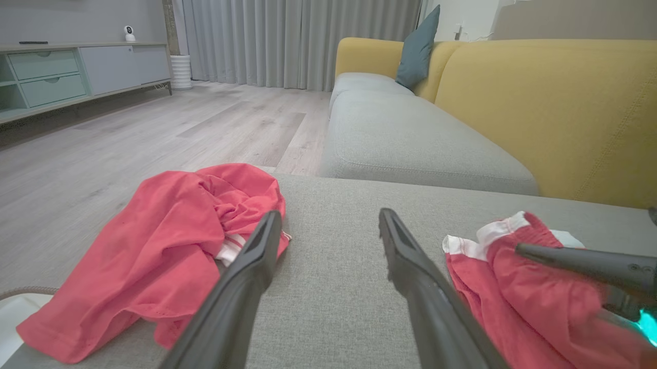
[request] Estimate, in the real 3D scene, the distance from the surface at (x=395, y=340) to the garment @ (x=487, y=286). [mm]
[reply] 99
[request] Can you estimate how far the surface at (x=294, y=21) is from the surface at (x=180, y=262)? [mm]
[reply] 3779
[request] I want to know how far the garment @ (x=487, y=286) is from the camera. [mm]
[reply] 224
[request] The surface at (x=204, y=14) from the surface at (x=236, y=140), distance? [mm]
[reply] 2764
